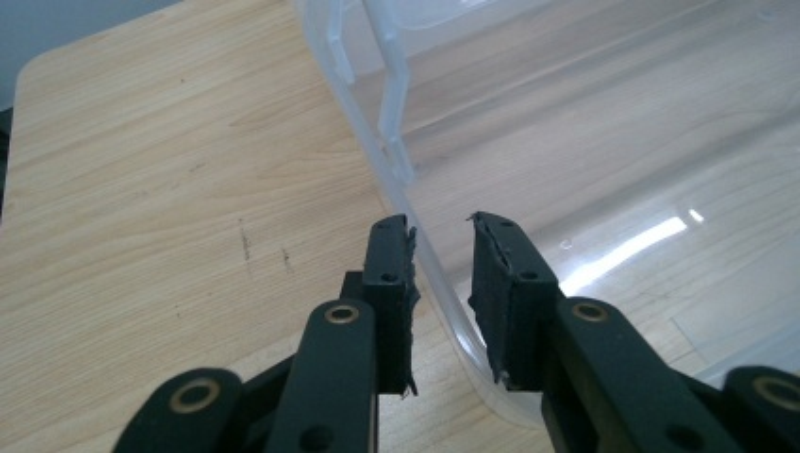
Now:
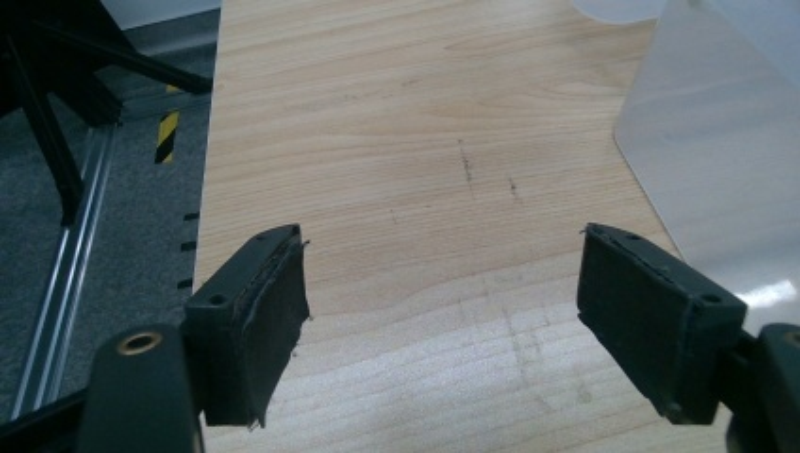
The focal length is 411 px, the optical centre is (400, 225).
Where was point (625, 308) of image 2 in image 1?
on the gripper
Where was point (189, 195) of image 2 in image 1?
hidden
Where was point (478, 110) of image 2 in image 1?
[257, 184]
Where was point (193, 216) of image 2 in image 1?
hidden
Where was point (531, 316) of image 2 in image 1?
hidden
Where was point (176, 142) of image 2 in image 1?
hidden
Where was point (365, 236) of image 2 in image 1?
[151, 338]
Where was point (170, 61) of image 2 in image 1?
hidden
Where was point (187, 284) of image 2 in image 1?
hidden
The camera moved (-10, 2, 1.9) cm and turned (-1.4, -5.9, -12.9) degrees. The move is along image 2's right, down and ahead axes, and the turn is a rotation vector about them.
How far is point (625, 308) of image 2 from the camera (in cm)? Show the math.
Match in image 1: it moves with the camera, so can't triangulate
Depth ~ 8.3 cm
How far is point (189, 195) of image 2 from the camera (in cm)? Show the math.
Match in image 1: hidden, so can't triangulate
Depth ~ 101.3 cm
